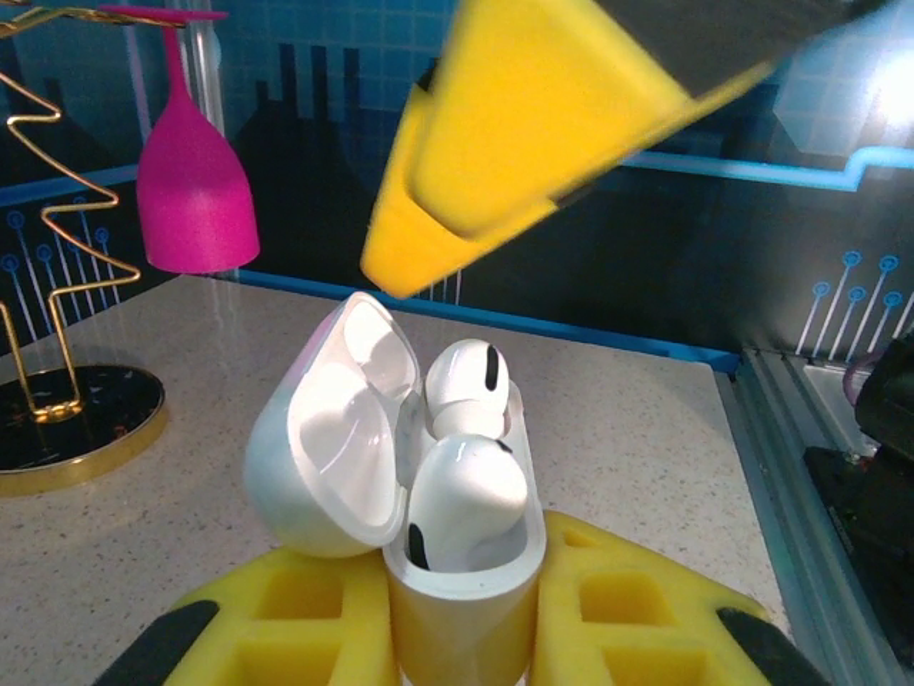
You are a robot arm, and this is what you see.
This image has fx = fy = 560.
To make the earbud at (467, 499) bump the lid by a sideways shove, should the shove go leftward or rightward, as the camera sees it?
Leftward
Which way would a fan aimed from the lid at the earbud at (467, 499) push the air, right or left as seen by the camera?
Right
